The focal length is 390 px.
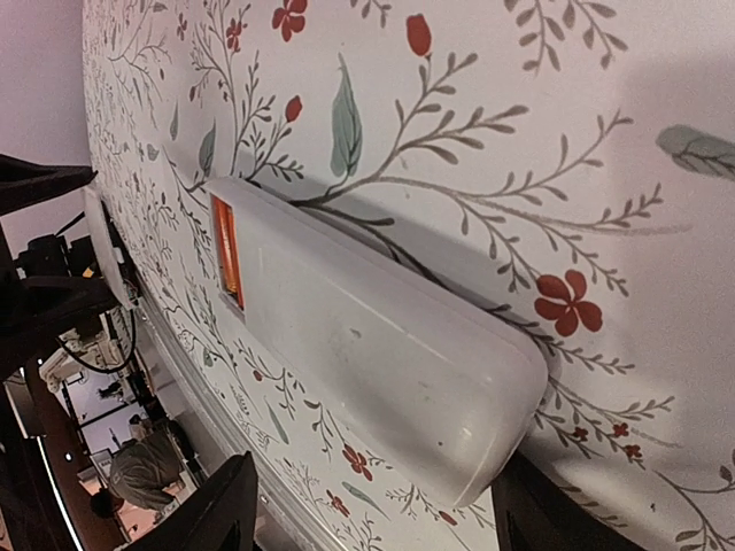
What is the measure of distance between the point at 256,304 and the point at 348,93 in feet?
0.24

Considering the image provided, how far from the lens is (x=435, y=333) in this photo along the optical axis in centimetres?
7.4

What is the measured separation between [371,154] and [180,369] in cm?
38.4

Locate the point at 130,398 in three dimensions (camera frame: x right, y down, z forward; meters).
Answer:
(-2.425, 1.270, 3.325)

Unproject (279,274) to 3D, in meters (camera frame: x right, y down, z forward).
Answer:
(-0.025, 0.000, 0.107)

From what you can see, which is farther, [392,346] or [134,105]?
[134,105]

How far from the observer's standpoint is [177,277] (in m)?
0.26

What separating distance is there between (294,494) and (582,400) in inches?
9.61

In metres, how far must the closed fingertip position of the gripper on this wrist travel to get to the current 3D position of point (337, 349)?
0.04

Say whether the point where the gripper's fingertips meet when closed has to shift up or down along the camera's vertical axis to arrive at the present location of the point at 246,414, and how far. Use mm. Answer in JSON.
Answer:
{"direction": "down", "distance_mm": 47}

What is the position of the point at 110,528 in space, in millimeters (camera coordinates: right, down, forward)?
(-3035, 2989, 3210)

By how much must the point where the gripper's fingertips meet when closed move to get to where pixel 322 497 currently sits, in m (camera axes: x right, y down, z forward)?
(-0.030, 0.082, 0.116)

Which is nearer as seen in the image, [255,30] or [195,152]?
[255,30]

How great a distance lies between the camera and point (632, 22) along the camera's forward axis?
43mm

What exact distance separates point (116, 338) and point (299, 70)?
1.02 metres

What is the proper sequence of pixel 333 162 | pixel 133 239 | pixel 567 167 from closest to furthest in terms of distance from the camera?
pixel 567 167 → pixel 333 162 → pixel 133 239

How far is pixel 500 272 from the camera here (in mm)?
78

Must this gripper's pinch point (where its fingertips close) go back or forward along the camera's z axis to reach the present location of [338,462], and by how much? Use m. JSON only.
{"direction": "forward", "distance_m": 0.077}

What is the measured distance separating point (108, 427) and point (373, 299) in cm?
421.7

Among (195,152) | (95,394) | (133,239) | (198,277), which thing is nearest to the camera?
(195,152)

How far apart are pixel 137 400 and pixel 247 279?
4.04 meters

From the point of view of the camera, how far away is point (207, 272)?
0.685ft

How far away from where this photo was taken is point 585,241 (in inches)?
2.48

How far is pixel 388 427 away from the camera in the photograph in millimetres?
93

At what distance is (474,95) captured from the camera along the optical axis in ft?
0.22

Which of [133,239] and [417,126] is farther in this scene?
[133,239]

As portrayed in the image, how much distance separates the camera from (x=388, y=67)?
3.14 inches
